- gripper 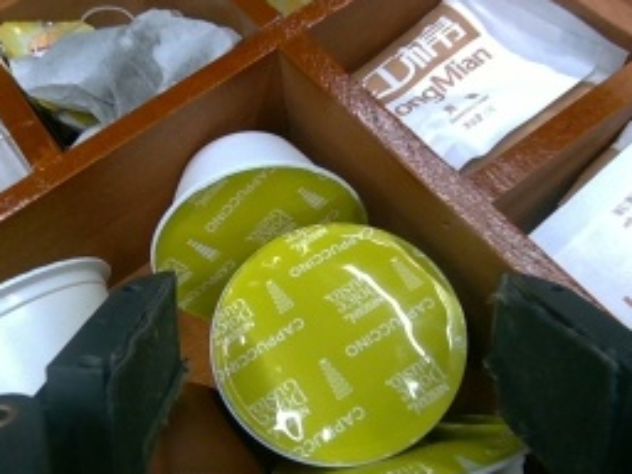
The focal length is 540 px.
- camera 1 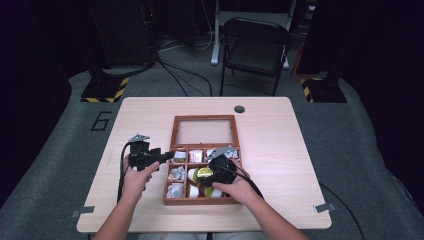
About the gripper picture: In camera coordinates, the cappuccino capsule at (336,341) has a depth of 108 millimetres.
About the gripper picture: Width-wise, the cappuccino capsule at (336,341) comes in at 52 millimetres.
